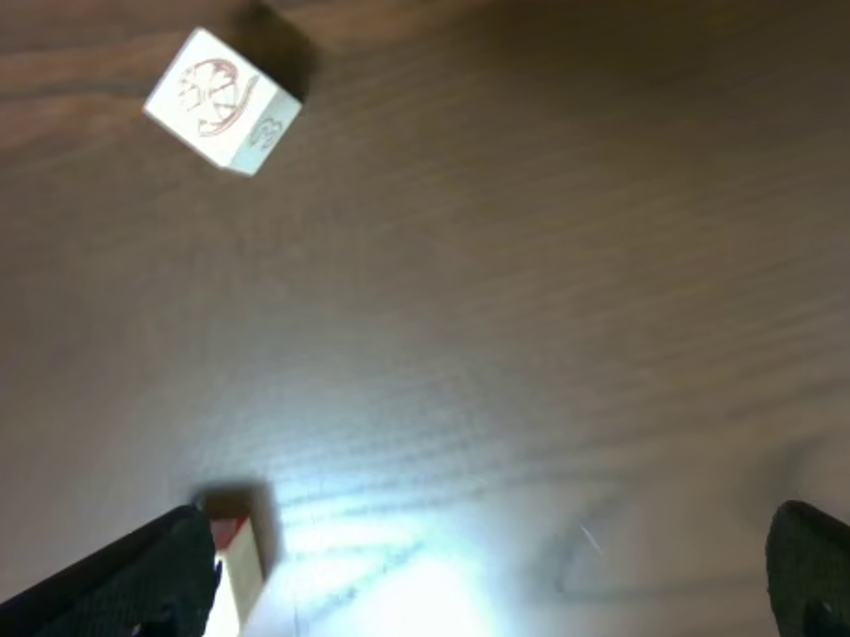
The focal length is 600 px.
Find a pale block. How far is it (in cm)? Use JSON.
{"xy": [217, 102], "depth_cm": 18.0}
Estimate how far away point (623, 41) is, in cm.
21.1
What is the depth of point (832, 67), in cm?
21.5
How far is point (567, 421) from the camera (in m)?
0.230
